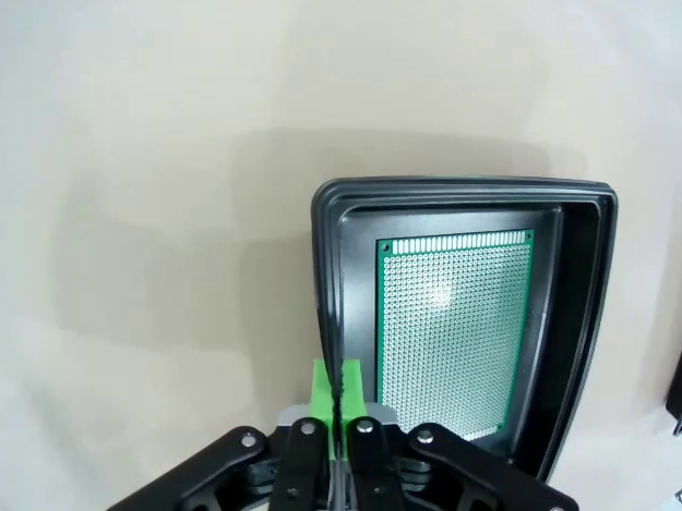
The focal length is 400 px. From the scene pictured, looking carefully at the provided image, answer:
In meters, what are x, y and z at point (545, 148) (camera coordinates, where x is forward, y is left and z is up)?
(0.172, -0.101, 0.053)

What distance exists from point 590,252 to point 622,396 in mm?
168

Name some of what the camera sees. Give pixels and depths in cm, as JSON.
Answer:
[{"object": "green perforated BCB", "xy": [453, 333], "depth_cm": 16.7}]

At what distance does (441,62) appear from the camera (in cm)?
15.5

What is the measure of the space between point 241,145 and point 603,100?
190 mm

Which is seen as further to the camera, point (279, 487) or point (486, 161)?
point (486, 161)

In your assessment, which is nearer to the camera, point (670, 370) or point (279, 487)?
point (279, 487)

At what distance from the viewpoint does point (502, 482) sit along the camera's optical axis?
8.3 centimetres

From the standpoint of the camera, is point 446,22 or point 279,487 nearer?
point 279,487

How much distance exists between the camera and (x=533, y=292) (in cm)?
17.0

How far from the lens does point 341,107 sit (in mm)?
154

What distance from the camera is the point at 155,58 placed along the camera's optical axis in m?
0.136

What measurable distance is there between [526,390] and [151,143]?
21.6 centimetres

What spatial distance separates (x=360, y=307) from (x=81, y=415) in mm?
161

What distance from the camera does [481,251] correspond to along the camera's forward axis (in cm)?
15.9

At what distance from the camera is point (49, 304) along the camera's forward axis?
151mm

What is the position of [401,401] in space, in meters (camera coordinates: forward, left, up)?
(0.171, -0.028, -0.067)

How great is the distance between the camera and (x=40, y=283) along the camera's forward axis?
0.486 ft
